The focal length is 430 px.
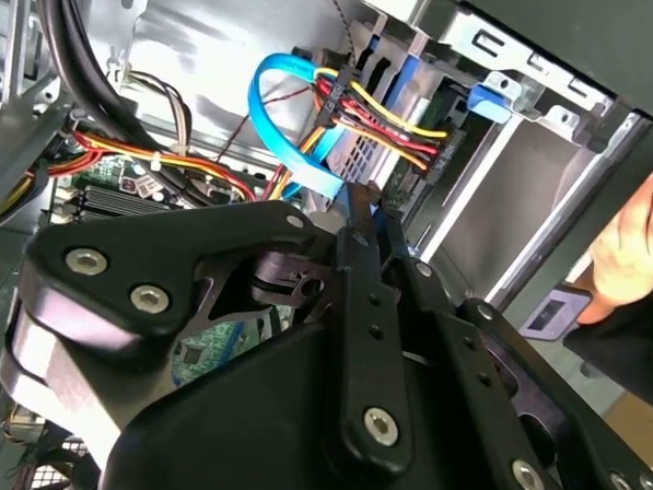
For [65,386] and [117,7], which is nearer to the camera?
[65,386]

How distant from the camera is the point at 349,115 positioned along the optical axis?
0.168m

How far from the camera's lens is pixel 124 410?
64mm

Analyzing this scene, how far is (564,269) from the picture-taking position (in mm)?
209

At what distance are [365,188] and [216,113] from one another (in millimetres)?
190

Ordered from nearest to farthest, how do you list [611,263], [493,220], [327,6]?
[493,220], [327,6], [611,263]

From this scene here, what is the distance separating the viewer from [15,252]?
29.9 cm

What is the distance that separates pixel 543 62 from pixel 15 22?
0.191 meters

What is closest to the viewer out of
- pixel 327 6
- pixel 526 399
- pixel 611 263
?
pixel 526 399

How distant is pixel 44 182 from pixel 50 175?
0.012 metres

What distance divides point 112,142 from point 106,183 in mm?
105

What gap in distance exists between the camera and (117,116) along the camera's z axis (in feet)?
0.640

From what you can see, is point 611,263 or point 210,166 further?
point 611,263

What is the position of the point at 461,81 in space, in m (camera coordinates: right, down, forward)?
(0.052, -0.064, 0.166)

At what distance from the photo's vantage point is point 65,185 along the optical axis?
0.931 ft

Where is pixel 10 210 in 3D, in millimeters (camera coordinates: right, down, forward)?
(-205, -22, 281)

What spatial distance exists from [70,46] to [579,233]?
0.730 feet

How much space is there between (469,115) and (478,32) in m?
0.039

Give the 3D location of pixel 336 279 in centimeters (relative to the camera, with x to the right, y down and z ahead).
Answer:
(0.2, 0.8, 9.9)

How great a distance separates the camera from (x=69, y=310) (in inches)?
2.58

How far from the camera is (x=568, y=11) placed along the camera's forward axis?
0.455ft

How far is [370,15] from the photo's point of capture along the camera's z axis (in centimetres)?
27.9

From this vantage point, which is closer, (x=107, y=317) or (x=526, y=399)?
(x=107, y=317)
